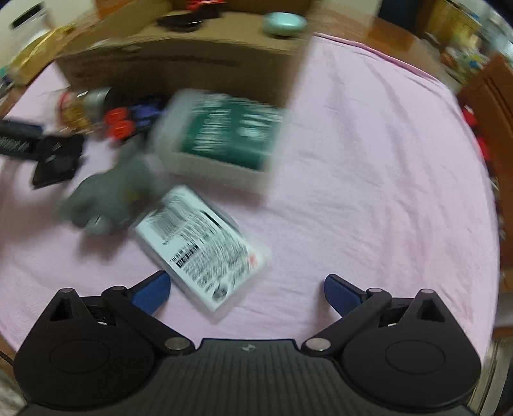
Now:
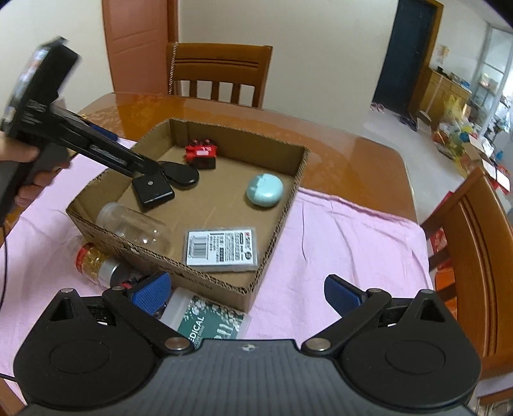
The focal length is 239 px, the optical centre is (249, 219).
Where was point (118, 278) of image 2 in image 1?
[108, 105]
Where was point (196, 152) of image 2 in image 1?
[199, 2]
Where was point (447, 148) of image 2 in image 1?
[455, 72]
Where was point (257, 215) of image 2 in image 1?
[276, 40]
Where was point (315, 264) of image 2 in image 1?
[351, 88]
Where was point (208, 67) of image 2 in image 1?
out of view
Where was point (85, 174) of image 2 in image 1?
hidden
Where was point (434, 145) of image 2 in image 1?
[442, 66]
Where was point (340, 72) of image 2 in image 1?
out of view
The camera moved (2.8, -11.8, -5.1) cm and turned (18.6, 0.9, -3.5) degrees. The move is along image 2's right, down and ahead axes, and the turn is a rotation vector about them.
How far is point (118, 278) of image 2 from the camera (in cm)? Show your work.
Match in image 1: (108, 105)
Lens distortion: too large to triangulate
Depth by eye ≈ 24.0 cm
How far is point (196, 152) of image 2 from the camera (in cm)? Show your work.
Match in image 1: (199, 2)
Lens distortion: too large to triangulate
Depth by eye ≈ 36.5 cm
